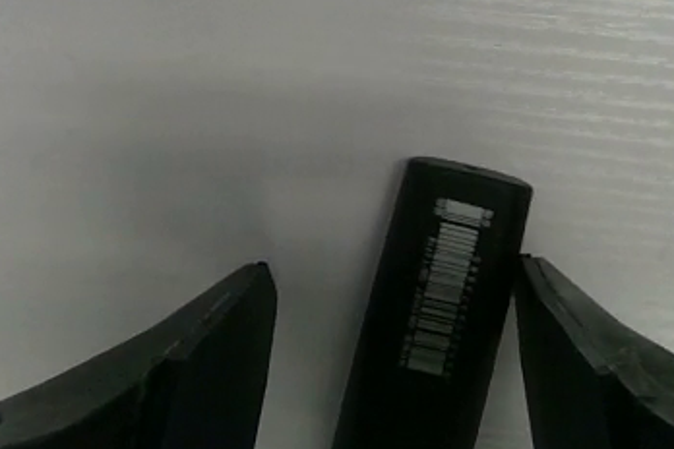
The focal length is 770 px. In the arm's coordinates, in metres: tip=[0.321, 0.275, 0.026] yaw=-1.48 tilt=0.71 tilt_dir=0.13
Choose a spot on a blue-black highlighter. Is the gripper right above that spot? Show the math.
Blue-black highlighter: pixel (427, 351)
Where the gripper would land: (393, 280)
Offset right in the picture ≈ 0.007 m
Offset up in the picture ≈ -0.009 m
Picture right, in the arm's axes = (cos(yaw), sin(yaw)) = (cos(-1.48), sin(-1.48)) = (0.091, -0.996)
Picture up, in the arm's axes = (-sin(yaw), cos(yaw)) = (0.996, 0.091)
Move = offset right · picture right + offset up · picture up = 0.007 · (0.091, -0.996) + (-0.009) · (0.996, 0.091) = (-0.008, -0.008) m
Goal = tip + move = (0.321, 0.275) + (-0.008, -0.008) = (0.313, 0.267) m
Length of the move = √((-0.008)² + (-0.008)²) = 0.011 m
Lined up (within 0.02 m)? 0.011 < 0.02, so yes
